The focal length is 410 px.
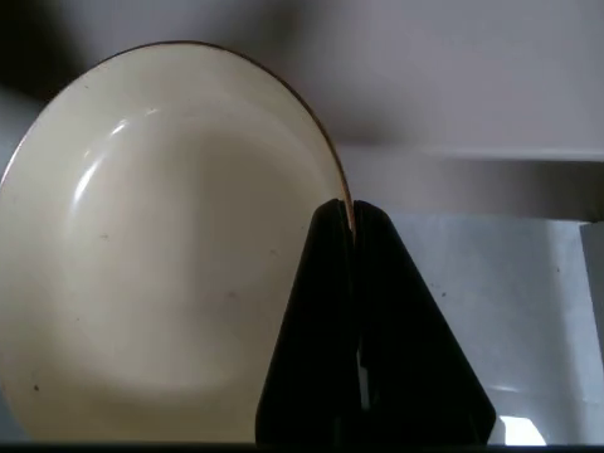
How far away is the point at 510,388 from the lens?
0.57 meters

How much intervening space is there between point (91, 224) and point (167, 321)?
1.98 inches

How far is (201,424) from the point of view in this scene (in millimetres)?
157

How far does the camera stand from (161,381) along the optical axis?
16.4cm

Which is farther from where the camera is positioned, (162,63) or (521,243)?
(521,243)

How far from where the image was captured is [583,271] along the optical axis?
55.4 cm

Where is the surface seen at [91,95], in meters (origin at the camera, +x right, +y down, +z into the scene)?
(-0.078, -0.049, 0.157)

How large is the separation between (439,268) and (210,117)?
521mm

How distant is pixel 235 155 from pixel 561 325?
0.58m

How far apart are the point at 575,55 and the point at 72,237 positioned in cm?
26.3

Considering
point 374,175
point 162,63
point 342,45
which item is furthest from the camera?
point 374,175

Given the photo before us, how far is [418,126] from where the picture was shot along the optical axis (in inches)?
9.47

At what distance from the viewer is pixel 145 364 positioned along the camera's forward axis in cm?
16.6

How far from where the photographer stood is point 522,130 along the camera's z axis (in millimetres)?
223

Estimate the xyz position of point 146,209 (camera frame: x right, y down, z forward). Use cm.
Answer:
(-6.3, -0.7, 17.1)

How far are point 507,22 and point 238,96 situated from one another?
173 mm

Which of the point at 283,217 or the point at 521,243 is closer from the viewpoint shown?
the point at 283,217

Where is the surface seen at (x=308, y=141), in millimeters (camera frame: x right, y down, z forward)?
(2, -29, 141)

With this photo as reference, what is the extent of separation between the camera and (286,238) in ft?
0.52

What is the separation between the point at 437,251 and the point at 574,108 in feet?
1.36

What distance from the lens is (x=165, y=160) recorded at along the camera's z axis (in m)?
0.17

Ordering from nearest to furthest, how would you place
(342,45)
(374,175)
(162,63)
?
(162,63)
(342,45)
(374,175)
